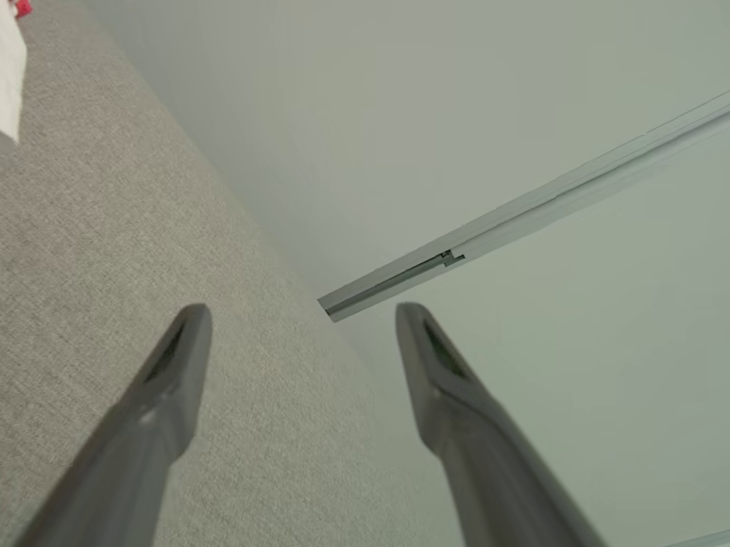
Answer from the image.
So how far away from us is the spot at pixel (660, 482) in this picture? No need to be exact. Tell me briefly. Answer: Depth: 107cm.
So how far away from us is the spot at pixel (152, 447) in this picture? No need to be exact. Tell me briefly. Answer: Depth: 7cm.
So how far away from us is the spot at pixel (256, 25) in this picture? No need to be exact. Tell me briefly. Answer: Depth: 59cm.
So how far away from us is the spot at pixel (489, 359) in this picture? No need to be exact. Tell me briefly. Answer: Depth: 90cm.
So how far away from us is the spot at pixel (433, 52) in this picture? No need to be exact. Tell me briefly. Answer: Depth: 61cm.
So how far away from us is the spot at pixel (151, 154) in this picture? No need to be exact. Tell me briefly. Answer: Depth: 31cm.
